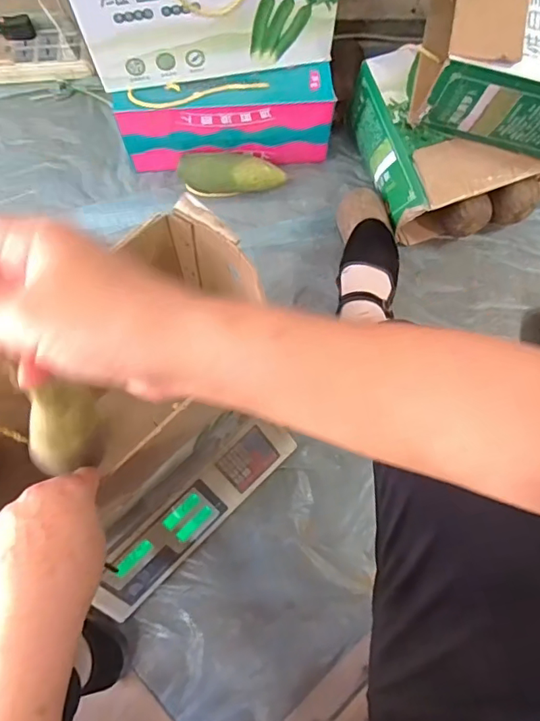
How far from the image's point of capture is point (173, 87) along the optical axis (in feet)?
2.471

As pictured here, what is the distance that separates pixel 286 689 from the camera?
665 mm

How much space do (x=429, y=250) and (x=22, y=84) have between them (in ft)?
2.618

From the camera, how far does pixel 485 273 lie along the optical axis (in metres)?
0.846

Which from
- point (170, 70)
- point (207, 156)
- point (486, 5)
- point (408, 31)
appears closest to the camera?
point (486, 5)

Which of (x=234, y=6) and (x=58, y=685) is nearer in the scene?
(x=58, y=685)

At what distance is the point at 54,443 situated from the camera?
32.9 cm

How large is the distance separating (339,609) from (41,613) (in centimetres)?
52.8

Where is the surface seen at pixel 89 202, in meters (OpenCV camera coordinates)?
(-0.314, -0.275, 0.863)

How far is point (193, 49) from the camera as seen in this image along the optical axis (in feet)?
2.342

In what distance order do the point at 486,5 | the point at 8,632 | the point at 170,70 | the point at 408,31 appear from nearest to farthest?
the point at 8,632 < the point at 486,5 < the point at 170,70 < the point at 408,31

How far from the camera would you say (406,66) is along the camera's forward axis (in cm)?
76.3

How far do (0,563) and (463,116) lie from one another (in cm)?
75.0

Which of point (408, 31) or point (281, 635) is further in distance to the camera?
point (408, 31)

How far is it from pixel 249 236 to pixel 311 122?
0.663 ft

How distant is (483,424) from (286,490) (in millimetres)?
543

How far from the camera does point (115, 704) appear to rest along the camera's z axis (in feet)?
2.126

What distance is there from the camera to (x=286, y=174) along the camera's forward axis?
85.7 centimetres

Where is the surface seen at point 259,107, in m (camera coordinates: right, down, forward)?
(-0.017, -0.391, 0.767)

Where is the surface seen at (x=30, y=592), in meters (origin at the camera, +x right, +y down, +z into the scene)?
(-0.131, 0.127, 0.271)

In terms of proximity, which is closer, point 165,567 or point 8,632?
point 8,632

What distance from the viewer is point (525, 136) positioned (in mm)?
723

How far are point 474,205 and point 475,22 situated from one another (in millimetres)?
245
